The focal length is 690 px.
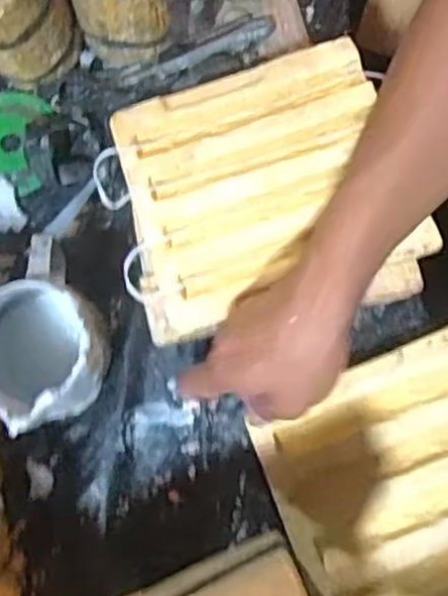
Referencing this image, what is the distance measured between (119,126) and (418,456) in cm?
33.7

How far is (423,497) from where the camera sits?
0.55 meters

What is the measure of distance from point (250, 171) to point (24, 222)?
0.21 meters

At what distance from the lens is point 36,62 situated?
1.770ft

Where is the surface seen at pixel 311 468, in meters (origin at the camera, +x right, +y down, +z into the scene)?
(0.064, 0.120, 0.549)

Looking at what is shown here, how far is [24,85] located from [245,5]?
0.22m

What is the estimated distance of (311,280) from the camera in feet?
1.36

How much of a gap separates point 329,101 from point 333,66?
2.9 cm

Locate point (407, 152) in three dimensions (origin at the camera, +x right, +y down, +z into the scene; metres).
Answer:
(0.102, -0.081, 0.375)

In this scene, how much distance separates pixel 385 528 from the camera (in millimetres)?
550

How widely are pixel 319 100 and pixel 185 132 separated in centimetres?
11.0

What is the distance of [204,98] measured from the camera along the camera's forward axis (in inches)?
20.90

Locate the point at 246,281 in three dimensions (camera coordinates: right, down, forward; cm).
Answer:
(1.7, -1.5, 51.7)

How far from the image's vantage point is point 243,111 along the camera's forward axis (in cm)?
53.2

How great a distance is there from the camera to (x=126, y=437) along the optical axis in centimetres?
57.9

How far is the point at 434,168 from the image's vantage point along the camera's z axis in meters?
0.38

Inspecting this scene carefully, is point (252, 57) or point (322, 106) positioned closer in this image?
point (322, 106)

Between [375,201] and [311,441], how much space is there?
22.8 cm

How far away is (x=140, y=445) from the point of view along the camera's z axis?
1.906 feet
